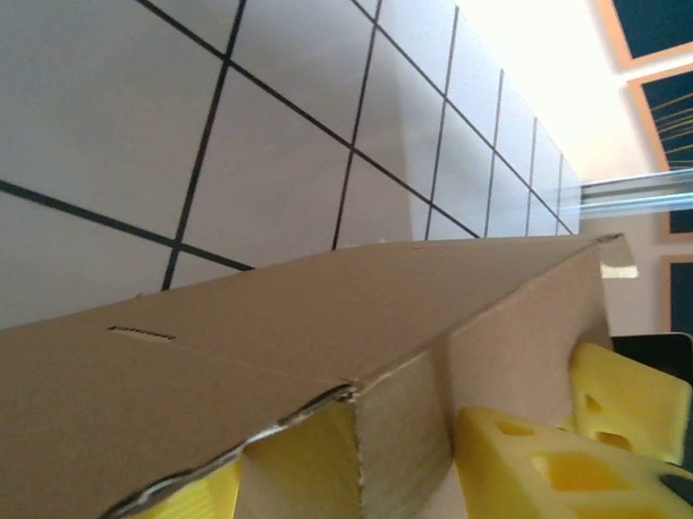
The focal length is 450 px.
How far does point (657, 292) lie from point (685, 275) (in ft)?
0.131

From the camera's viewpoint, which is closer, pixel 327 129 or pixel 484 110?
pixel 327 129

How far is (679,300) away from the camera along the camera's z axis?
603 mm

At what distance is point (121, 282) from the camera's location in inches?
7.36

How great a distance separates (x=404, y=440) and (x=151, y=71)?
0.192 metres

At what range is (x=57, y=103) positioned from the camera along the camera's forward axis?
0.171 metres

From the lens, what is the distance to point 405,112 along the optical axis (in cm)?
34.6

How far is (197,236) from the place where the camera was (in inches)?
8.41

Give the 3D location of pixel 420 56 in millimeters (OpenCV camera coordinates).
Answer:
(60, -165, 364)

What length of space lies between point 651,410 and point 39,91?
0.238m

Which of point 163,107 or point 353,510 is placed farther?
point 163,107

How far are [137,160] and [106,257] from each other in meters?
0.045

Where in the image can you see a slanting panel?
(320,318)

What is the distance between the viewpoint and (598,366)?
148 mm

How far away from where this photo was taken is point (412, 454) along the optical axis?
0.086 meters

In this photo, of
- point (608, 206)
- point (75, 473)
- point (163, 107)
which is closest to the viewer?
point (75, 473)

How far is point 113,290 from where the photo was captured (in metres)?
0.184

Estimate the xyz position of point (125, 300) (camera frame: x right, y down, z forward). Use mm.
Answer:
(-94, 18, 188)
